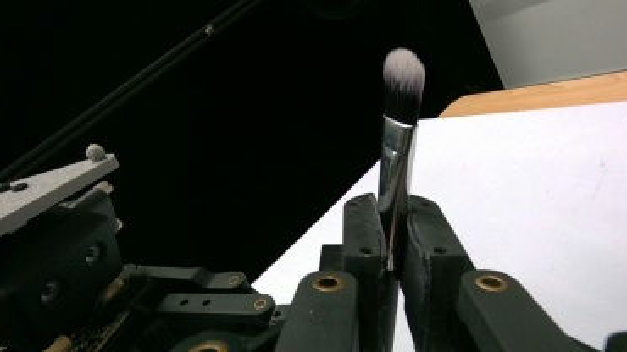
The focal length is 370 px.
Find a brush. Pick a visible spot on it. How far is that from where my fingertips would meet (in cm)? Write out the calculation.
Where the fingertips would meet: pixel (385, 224), depth ≈ 11.2 cm
Brush: pixel (404, 70), depth ≈ 7.9 cm
Ahead = object depth - fingertip depth = 7.9 - 11.2 = -3.3 cm
Right of the fingertips ≈ 0.1 cm
Down from the fingertips ≈ -3.5 cm
Total distance = √(ahead² + right² + down²) = √((-3.3)² + 0.1² + (-3.5)²) = 4.8 cm
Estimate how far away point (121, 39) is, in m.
1.01
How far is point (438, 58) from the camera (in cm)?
149.7
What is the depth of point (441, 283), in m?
0.08
